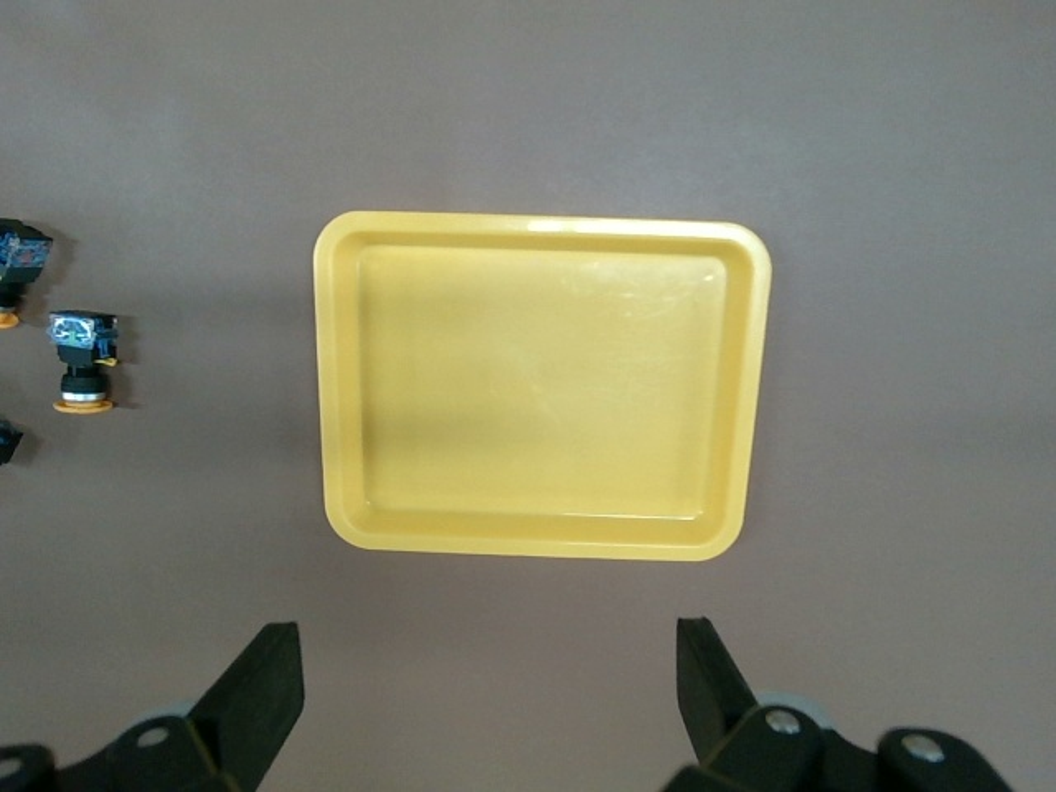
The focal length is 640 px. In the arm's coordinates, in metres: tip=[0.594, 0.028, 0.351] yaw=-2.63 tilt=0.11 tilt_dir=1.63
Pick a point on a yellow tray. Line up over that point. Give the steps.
Yellow tray: at (540, 380)
Going straight down, the gripper lands at: (535, 377)
Gap right in the image ≈ 0.004 m
Gap up in the image ≈ -0.002 m
Image right, in the arm's axes = (cos(yaw), sin(yaw)) = (cos(-2.63), sin(-2.63)) = (-0.872, -0.490)
Image up, in the arm's axes = (-sin(yaw), cos(yaw)) = (0.490, -0.872)
Move = gap right * image right + gap up * image up = 0.004 * (-0.872, -0.490) + (-0.002) * (0.490, -0.872) = (-0.004, 0.000) m
New position = tip + move = (0.594, 0.028) + (-0.004, 0.000) = (0.590, 0.028) m
Length of the move = sqrt((-0.004)^2 + 0.000^2) = 0.004 m
Lined up before moving (within 0.02 m)? 0.004 < 0.02, so yes
